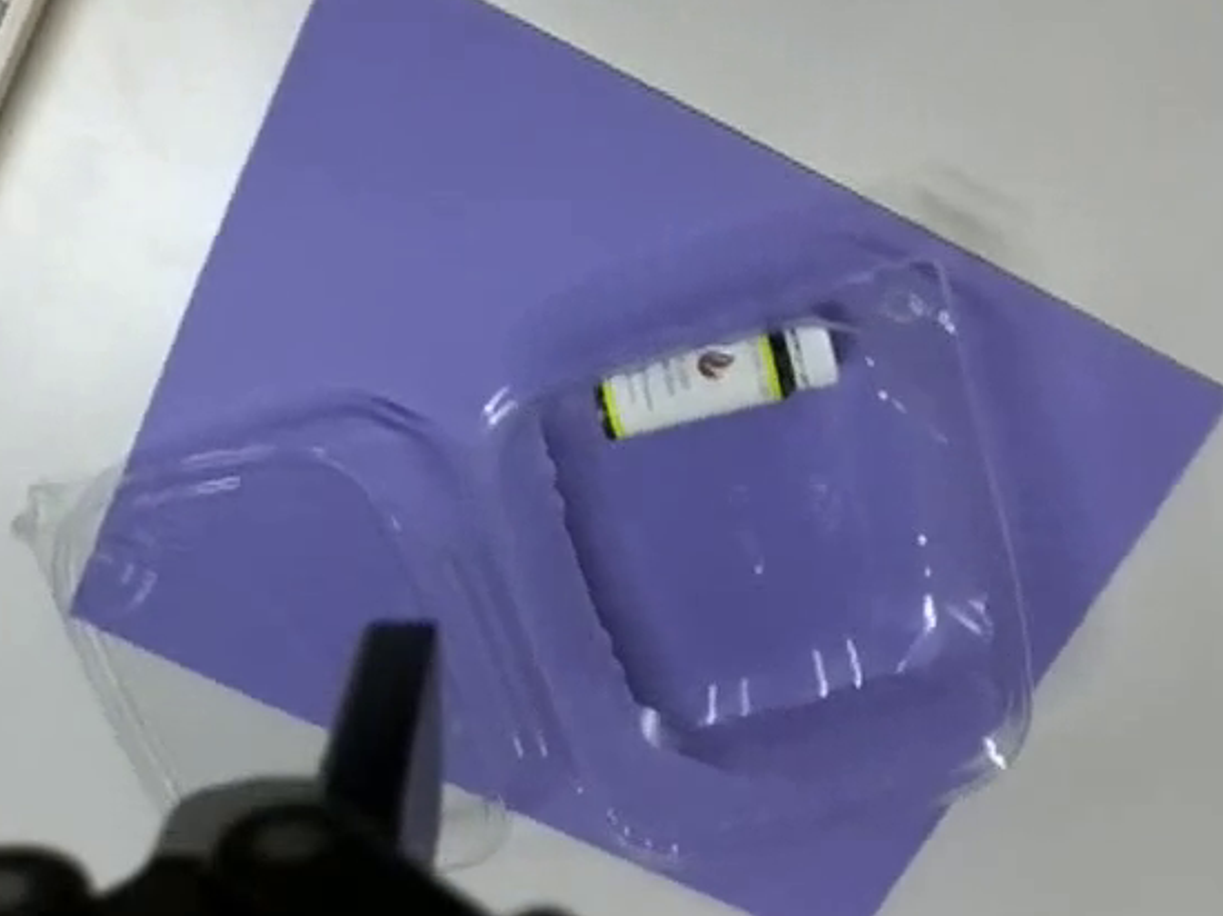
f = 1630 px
- If I'm looking through this camera, how far away is the table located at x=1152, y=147? A rough figure will do. Spell it out.
- Fifty-two centimetres.
- If I'm looking through this camera, how far away is the purple mat? A rough figure will do. Spell it out.
- Fifty-three centimetres.
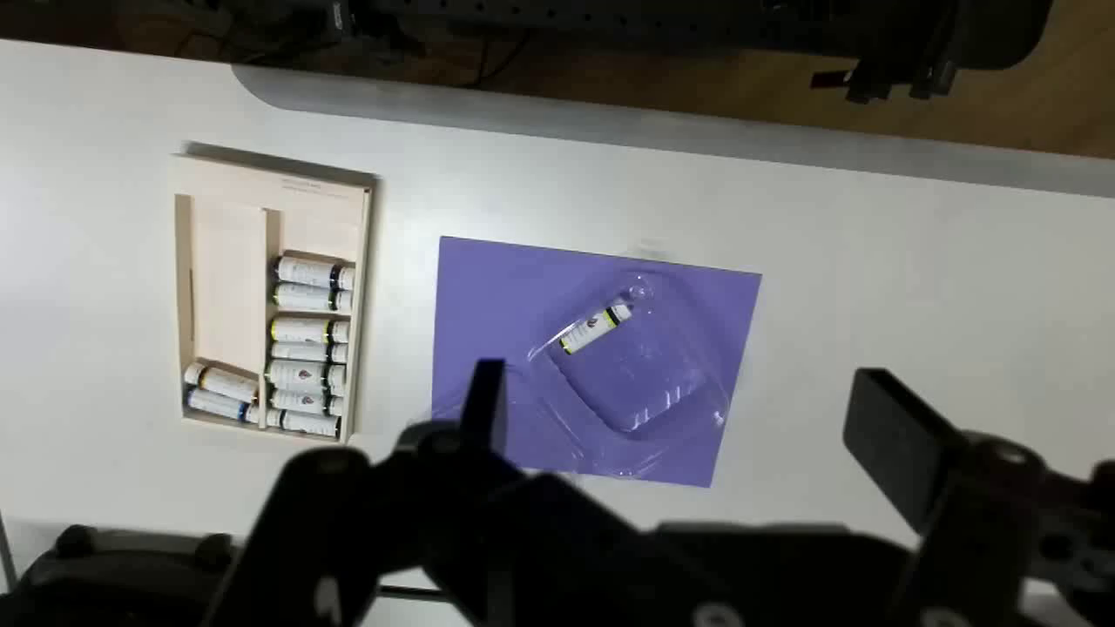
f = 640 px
- If I'm looking through this camera, how far away is the tan box? A rough figure will do. Spell it out.
- Sixty centimetres.
- If I'm looking through this camera, how far away is the white table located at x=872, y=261? A rough figure will do. Spell it out.
- Sixty-five centimetres.
